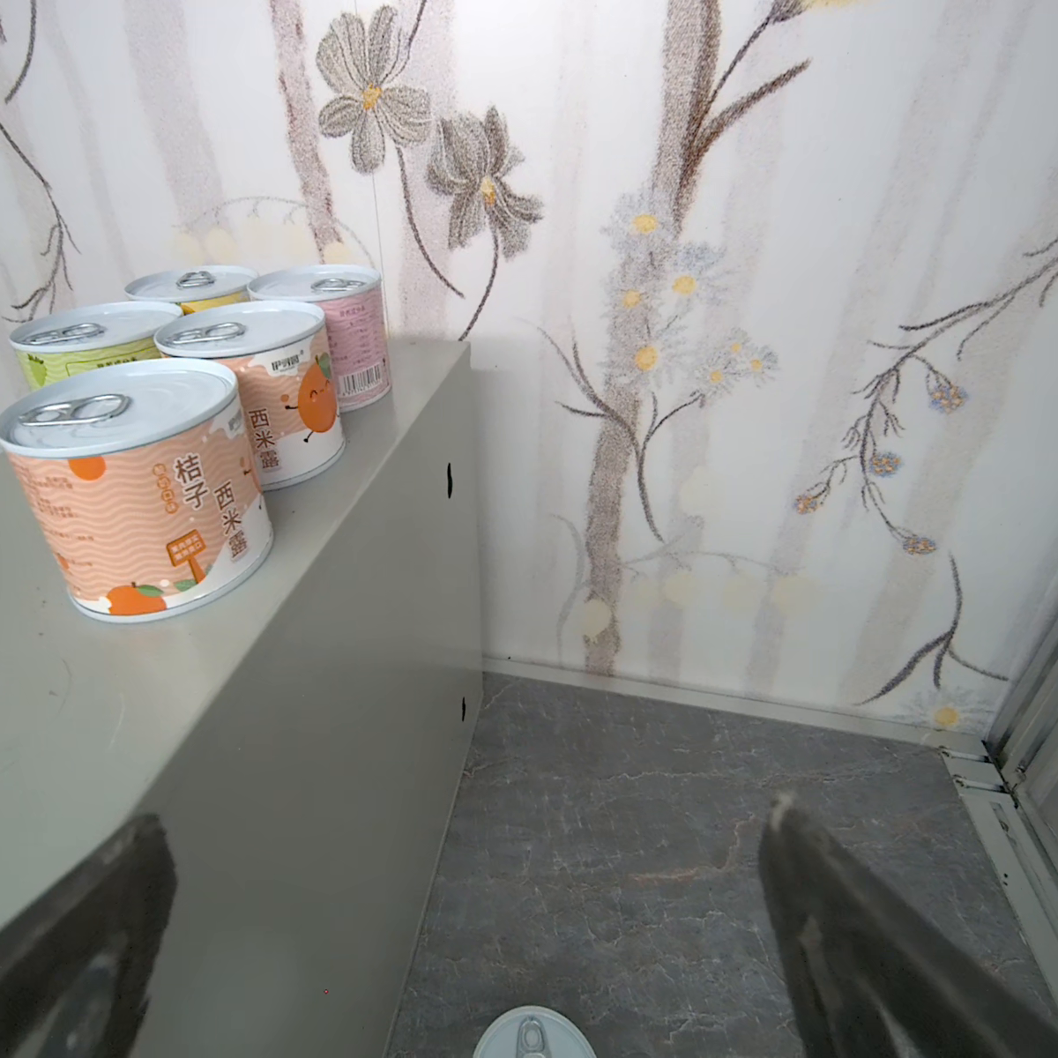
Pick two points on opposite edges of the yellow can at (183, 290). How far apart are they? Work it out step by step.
Real size ≈ 6.6 cm
Endpoints: (133, 298), (251, 281)
Apparent size = √((251 − 133)² + (298 − 281)²) = 119 px
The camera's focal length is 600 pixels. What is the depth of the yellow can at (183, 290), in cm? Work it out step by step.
Distance = focal length × real size ÷ apparent size = 600 × 6.6 ÷ 119 = 33.3 cm
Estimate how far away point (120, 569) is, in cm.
19.4
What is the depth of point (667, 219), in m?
0.457
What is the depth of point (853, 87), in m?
0.392
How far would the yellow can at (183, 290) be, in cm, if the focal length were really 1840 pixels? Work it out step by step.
Distance = focal length × real size ÷ apparent size = 1840 × 6.6 ÷ 119 = 102.1 cm
